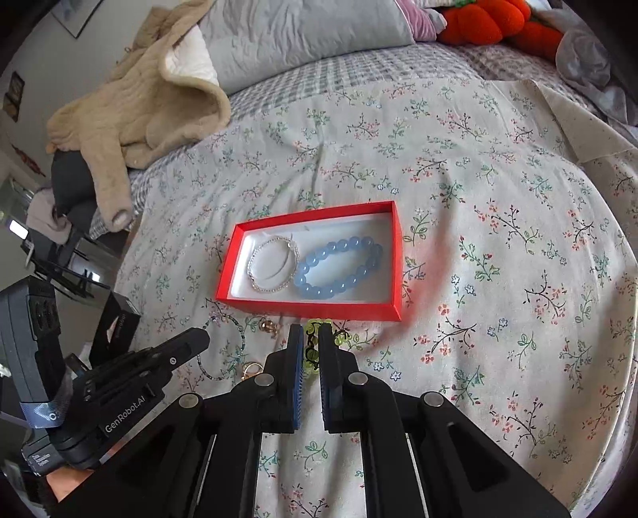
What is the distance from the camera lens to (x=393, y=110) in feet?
1.035

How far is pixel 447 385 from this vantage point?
17.1 cm

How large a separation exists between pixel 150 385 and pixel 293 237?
193 millimetres

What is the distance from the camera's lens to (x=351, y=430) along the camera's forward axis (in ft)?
0.215

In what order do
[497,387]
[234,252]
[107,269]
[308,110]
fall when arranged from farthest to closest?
[107,269] > [308,110] > [234,252] > [497,387]

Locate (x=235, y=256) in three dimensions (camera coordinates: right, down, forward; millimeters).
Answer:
(-87, -15, 270)

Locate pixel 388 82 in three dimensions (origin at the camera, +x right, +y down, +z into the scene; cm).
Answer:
(13.2, -32.1, 31.5)

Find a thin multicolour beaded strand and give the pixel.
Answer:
[223,347]

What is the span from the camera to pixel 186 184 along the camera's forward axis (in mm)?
525

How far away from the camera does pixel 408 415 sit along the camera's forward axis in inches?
2.60

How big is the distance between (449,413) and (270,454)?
0.711 ft

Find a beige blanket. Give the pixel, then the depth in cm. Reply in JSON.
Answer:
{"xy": [140, 104], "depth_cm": 61.3}

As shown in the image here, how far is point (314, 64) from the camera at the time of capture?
49.4cm

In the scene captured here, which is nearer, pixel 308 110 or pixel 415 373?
pixel 415 373

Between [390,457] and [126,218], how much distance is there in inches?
38.21

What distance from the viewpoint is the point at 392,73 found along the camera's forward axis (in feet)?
1.071

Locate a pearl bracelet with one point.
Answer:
(273, 265)

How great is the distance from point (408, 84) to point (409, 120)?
0.077 m

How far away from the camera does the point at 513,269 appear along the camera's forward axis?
0.585 feet

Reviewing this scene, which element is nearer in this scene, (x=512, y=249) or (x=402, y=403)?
(x=402, y=403)

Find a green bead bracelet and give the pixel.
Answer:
(313,343)

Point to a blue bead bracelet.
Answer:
[339, 267]

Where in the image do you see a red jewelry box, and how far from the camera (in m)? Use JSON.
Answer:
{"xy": [307, 309], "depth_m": 0.212}
